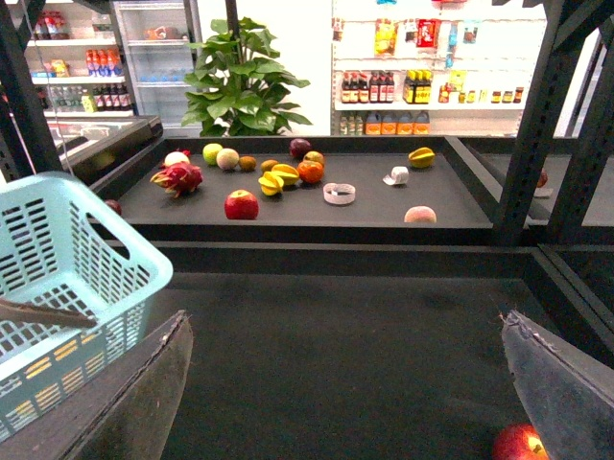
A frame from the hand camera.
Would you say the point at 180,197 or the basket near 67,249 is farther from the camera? The point at 180,197 lies farther out.
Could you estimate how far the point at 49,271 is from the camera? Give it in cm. Depth: 62.8 cm.
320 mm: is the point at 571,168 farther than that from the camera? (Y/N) Y
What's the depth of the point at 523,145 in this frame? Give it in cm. 71.8 cm or so.
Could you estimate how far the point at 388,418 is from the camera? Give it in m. About 0.557 m from the camera.
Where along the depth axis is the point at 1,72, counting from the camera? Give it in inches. 28.4 in, roughly.
